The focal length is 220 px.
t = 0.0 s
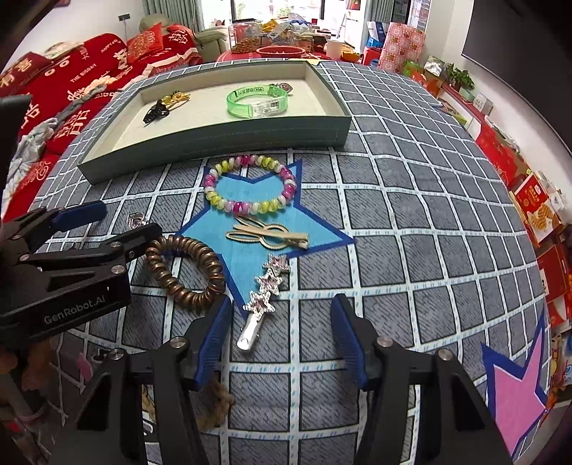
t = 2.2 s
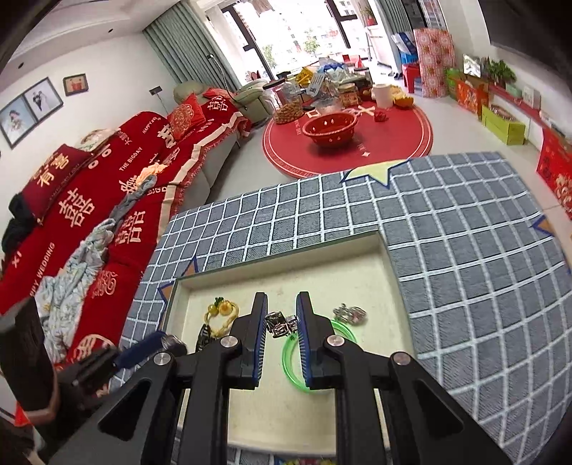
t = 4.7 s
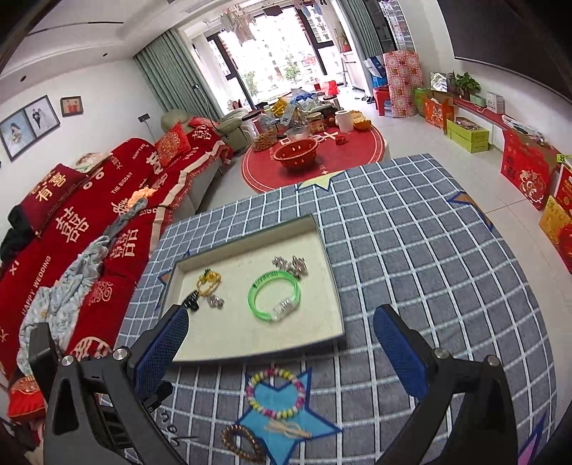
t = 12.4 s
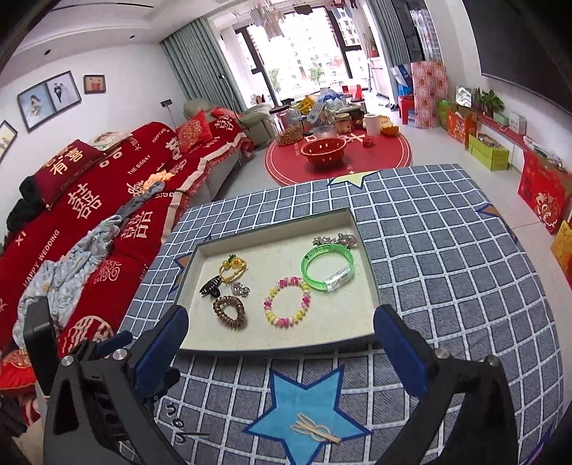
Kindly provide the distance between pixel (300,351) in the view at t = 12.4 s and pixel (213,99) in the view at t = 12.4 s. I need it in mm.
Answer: 3547 millimetres
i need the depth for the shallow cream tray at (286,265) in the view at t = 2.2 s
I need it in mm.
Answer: 262 millimetres
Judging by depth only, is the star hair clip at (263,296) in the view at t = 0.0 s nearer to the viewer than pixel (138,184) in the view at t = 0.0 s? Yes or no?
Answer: Yes
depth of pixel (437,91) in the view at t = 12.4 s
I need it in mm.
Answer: 1424 millimetres
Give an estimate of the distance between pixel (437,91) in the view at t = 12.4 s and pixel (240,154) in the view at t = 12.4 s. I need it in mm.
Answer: 2298 millimetres
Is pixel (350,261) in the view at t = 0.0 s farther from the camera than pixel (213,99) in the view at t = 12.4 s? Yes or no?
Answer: No
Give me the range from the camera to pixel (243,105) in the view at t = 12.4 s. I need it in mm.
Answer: 2832 millimetres
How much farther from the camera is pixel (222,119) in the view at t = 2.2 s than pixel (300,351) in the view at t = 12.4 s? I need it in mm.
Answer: 1466 millimetres
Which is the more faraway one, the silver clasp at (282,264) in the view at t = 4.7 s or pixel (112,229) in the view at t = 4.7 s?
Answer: Pixel (112,229) in the view at t = 4.7 s
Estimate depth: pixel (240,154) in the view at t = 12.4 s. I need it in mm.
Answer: 2189 millimetres
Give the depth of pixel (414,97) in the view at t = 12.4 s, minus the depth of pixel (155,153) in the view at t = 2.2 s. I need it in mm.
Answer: 237 millimetres
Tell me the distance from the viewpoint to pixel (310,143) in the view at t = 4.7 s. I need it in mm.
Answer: 812 millimetres
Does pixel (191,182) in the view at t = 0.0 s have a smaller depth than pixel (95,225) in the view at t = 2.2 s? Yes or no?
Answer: Yes
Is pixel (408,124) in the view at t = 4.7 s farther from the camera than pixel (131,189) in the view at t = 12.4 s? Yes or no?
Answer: Yes
